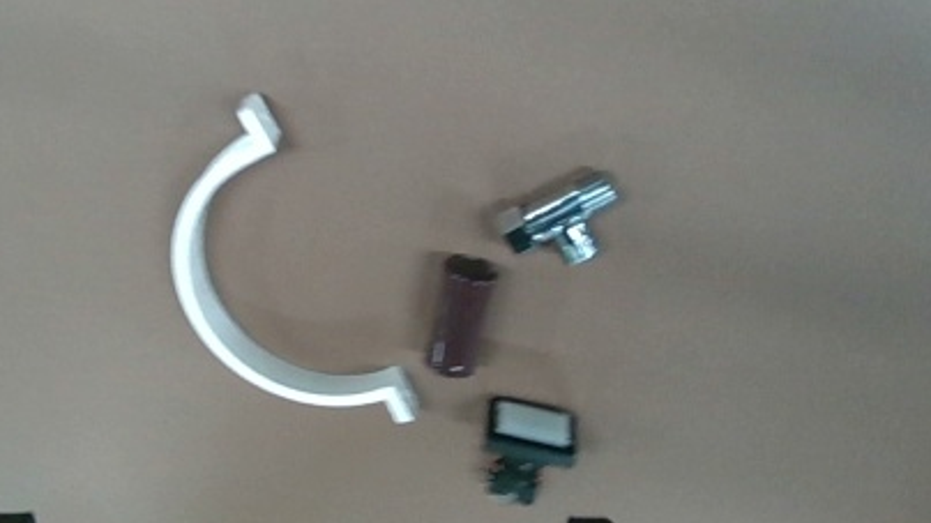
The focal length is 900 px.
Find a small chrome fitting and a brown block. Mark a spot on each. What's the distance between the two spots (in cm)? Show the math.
Small chrome fitting: at (563, 220), depth ≈ 45.0 cm
Brown block: at (462, 314), depth ≈ 47.5 cm
Gap across the image ≈ 6.9 cm
Depth gap = 47.5 − 45.0 = 2.5 cm
Total distance = √(gap across the image² + depth gap²) = √(6.9² + 2.5²) = 7.3 cm
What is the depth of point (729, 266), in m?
0.464
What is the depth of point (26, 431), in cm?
57.7
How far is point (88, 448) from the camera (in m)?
0.574
